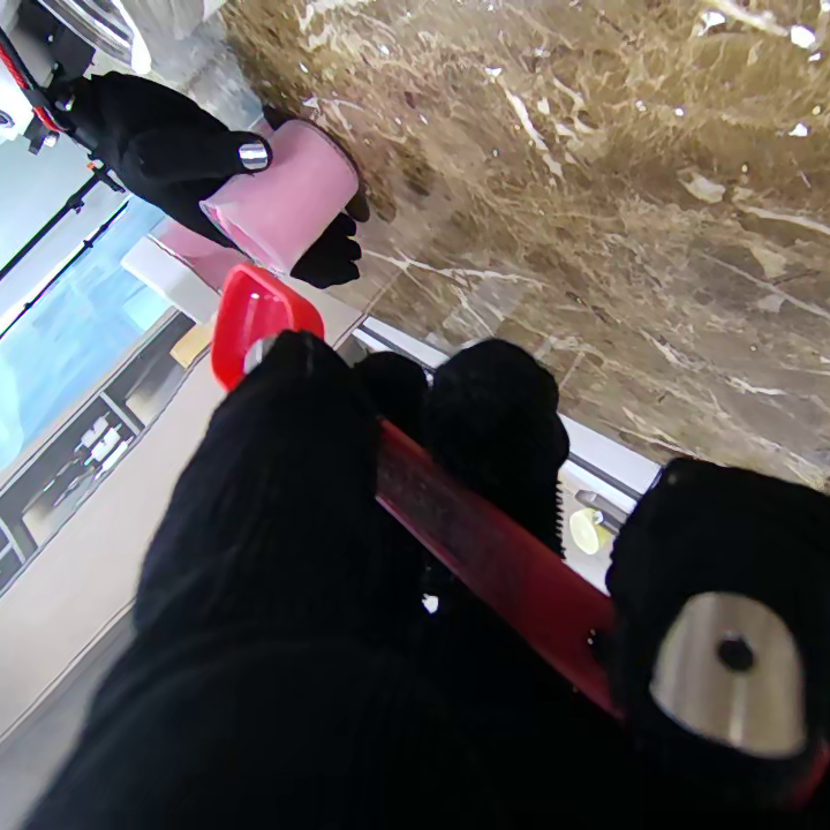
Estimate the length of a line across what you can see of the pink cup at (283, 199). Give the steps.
True size: about 8.1 cm
Edges: (238, 244), (337, 146)
Apparent size = sqrt((337 - 238)^2 + (244 - 146)^2) = 139 px
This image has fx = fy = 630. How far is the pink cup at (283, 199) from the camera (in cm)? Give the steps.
Distance from the camera = focal length * true size / apparent size = 630 * 8.1 / 139 = 36.7 cm
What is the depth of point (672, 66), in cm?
17.8
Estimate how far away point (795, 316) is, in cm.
24.2
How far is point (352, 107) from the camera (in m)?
0.320
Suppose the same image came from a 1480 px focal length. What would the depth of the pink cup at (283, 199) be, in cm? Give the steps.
Distance from the camera = focal length * true size / apparent size = 1480 * 8.1 / 139 = 86.2 cm
